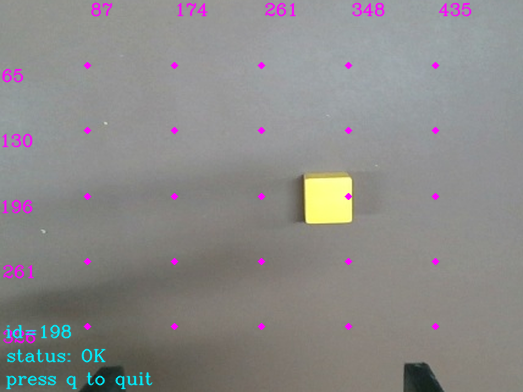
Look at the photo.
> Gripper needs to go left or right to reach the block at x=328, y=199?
right
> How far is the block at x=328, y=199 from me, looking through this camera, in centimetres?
51.3
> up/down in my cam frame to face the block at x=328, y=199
up
